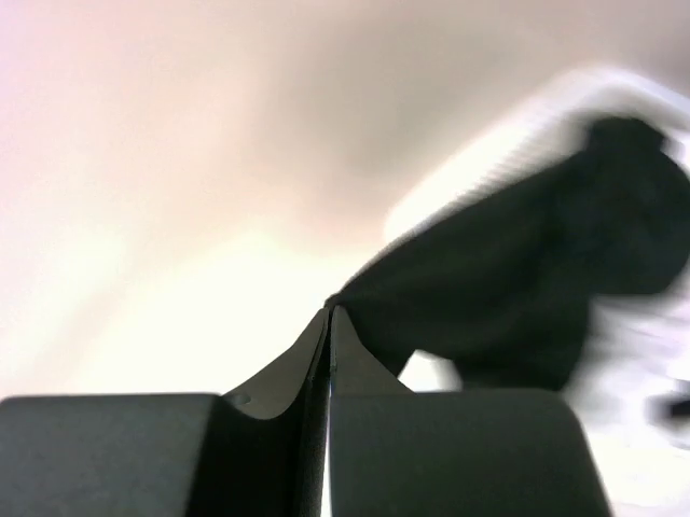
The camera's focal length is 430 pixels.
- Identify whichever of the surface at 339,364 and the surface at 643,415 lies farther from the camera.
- The surface at 643,415
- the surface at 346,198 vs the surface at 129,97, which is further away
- The surface at 346,198
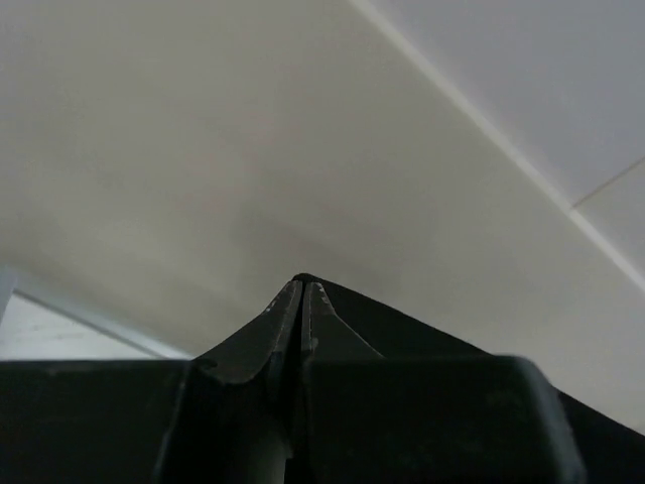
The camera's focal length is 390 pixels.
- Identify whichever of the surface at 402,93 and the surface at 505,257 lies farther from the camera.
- The surface at 505,257
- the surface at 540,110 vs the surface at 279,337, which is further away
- The surface at 540,110
